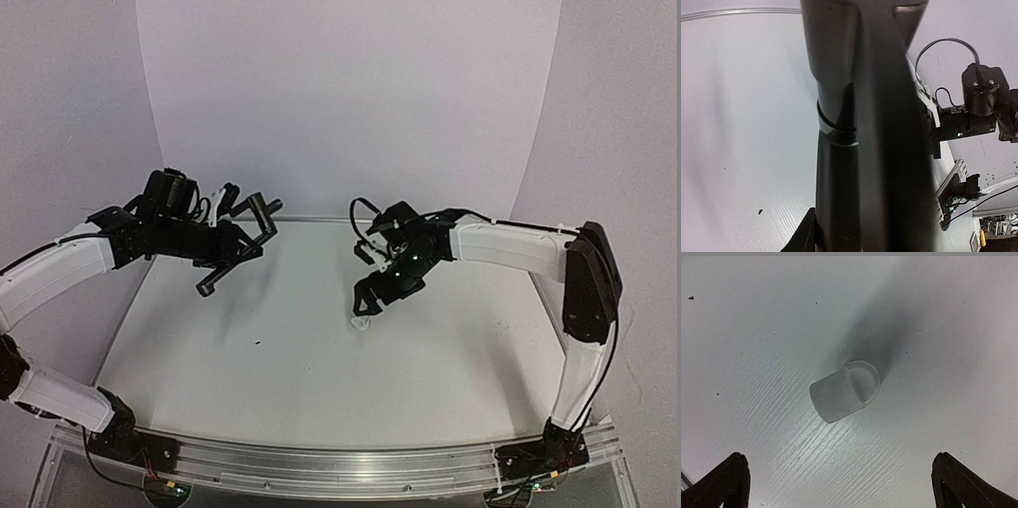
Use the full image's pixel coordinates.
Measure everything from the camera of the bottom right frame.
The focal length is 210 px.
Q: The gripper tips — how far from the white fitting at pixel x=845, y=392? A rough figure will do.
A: 57 mm.
